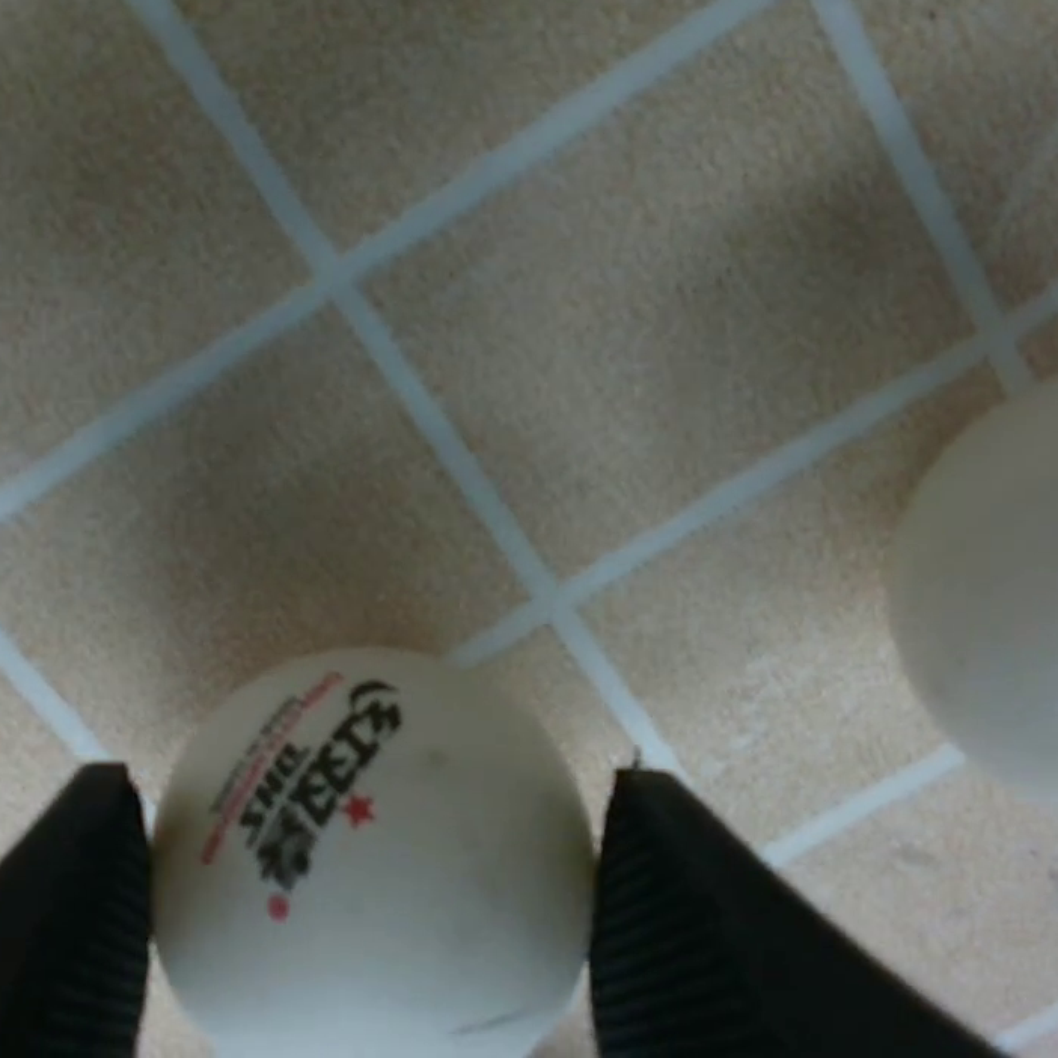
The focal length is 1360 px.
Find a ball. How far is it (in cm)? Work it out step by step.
Pixel: (369, 834)
Endpoints: (152, 853), (593, 853)
Apparent size = 593 - 152 = 441 px
True size: about 3.6 cm
Distance = focal length * true size / apparent size = 1360 * 3.6 / 441 = 11.1 cm
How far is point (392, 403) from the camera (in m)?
0.126
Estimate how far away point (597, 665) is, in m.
0.137
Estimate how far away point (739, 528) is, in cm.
13.3
